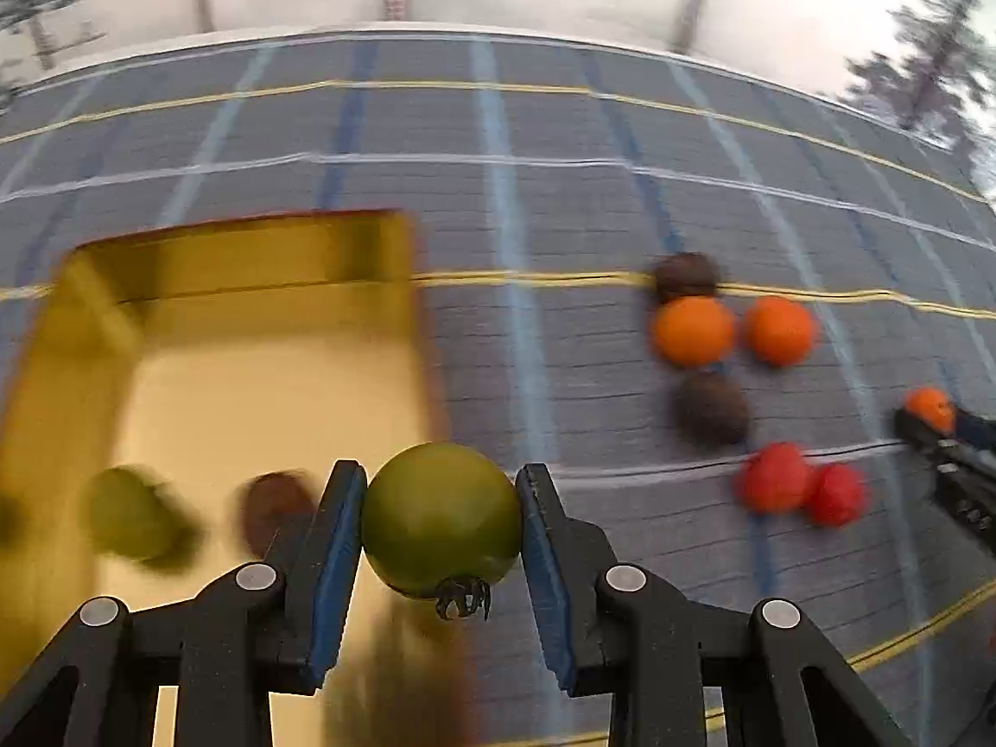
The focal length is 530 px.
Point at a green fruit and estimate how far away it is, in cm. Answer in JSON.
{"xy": [442, 515], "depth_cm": 10.1}
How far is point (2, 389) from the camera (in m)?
0.222
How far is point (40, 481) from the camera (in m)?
0.180
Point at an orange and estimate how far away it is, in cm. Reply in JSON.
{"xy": [692, 332], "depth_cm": 22.7}
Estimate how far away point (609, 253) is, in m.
0.288
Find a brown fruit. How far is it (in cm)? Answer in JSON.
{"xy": [711, 410], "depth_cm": 20.2}
